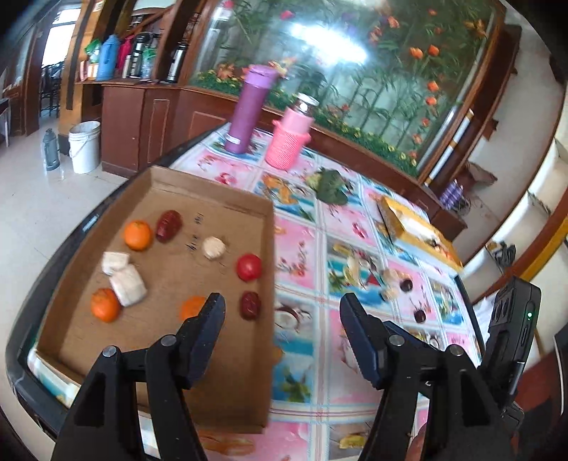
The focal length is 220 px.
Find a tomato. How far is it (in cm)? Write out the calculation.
Location: (249, 265)
Endpoints: (248, 253), (248, 281)
Span in the image = 281 − 253 = 28 px
Actual span ≈ 3.2 cm
Distance = focal length × actual span / span in the image = 220 × 3.2 / 28 = 25.1 cm
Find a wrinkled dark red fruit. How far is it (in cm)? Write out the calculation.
Location: (249, 300)
Endpoints: (250, 291), (250, 320)
Span in the image = 320 − 291 = 29 px
Actual span ≈ 3.0 cm
Distance = focal length × actual span / span in the image = 220 × 3.0 / 29 = 22.8 cm
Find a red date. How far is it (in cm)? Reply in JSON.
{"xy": [170, 221], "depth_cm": 23.8}
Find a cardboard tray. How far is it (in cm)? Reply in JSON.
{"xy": [229, 399], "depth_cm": 15.2}
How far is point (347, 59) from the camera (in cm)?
96.0
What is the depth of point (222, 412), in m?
0.14
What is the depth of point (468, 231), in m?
1.34
